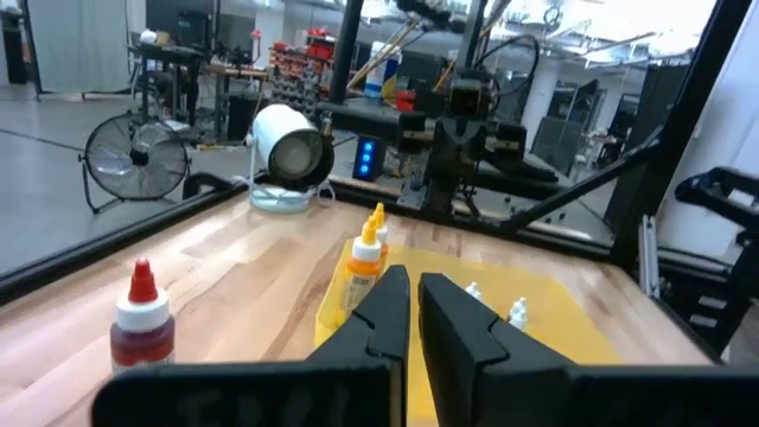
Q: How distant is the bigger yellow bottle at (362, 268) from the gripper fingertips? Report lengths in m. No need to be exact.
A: 0.26 m
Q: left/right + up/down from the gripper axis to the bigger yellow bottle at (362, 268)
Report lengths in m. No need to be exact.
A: left 0.03 m / down 0.11 m
